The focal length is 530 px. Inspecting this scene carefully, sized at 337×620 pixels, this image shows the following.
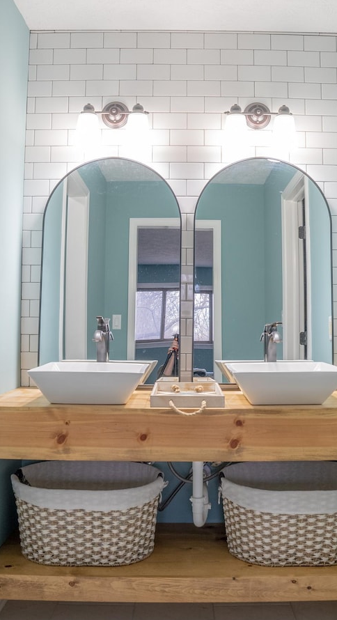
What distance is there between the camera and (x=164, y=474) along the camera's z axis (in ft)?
8.34

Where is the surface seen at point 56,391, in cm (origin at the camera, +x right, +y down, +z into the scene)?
(-41, 30, 196)

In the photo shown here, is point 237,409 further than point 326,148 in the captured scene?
No

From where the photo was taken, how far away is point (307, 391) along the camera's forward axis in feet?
6.36

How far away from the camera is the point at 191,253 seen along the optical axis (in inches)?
99.9

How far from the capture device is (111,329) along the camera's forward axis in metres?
2.51

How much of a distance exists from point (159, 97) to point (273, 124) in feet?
1.85

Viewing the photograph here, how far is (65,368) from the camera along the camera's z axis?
2.37 metres

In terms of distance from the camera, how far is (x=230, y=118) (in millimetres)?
2493

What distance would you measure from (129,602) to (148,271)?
1427mm

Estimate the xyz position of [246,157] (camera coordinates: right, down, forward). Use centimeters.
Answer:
(38, -73, 254)

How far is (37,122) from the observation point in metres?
2.60

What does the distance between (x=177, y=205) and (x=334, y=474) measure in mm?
1430

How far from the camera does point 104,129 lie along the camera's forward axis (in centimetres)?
259

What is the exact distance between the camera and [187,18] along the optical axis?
249cm

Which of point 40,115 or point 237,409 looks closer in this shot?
point 237,409

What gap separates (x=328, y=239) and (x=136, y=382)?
121cm

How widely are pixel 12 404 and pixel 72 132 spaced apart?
1347 millimetres

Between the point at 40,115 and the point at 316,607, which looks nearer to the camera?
the point at 316,607

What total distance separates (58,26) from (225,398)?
1.93 metres

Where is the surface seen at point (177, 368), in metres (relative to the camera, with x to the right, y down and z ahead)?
(0.04, 0.28, 2.51)
